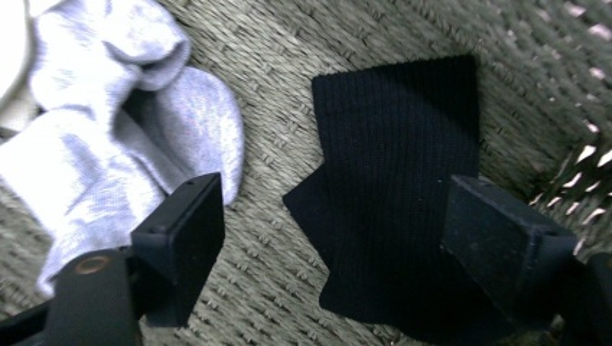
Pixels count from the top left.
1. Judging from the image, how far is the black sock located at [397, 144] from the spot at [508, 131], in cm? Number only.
5.4
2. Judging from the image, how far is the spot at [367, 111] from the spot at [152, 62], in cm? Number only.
9.6
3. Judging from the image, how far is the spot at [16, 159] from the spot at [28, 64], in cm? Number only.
4.2
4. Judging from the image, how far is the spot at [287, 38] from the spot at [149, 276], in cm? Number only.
12.1
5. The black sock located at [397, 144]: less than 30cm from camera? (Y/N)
Y.
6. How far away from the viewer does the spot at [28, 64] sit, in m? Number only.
0.138
